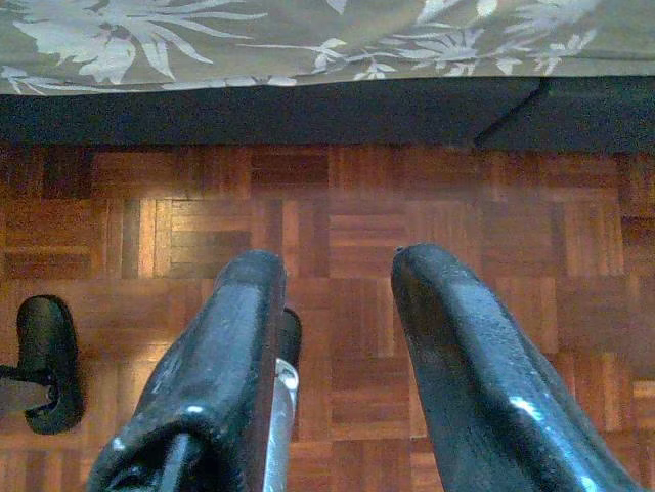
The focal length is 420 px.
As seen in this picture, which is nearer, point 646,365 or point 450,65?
point 450,65

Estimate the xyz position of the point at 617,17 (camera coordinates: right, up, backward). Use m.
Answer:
(0.278, 0.215, -0.396)

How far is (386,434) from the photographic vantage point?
2.234 feet

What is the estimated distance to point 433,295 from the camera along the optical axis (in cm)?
7.6

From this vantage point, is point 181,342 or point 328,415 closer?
point 181,342

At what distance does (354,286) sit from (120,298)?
1.260 ft

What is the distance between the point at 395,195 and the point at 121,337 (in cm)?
51.0

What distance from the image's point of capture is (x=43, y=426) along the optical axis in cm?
63.1

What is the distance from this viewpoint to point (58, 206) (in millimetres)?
666

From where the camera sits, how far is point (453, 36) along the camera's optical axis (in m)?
0.400

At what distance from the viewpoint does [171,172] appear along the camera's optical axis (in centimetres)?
68.4

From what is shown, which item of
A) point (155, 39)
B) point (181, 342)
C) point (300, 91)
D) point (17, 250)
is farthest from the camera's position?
point (17, 250)

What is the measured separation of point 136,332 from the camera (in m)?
0.661

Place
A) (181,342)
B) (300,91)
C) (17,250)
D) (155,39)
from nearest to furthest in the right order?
1. (181,342)
2. (155,39)
3. (300,91)
4. (17,250)

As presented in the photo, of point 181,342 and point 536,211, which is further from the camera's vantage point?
point 536,211

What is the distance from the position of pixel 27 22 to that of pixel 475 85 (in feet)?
1.494

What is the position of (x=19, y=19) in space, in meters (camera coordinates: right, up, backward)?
(-0.262, 0.186, -0.346)

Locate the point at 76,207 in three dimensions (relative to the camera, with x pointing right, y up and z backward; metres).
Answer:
(-0.416, 0.054, -0.668)

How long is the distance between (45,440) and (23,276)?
260 mm

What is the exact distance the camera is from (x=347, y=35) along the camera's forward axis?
39.6cm

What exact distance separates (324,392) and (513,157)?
1.718 ft

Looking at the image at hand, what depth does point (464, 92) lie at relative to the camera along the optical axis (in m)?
0.504

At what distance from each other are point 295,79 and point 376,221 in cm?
31.3
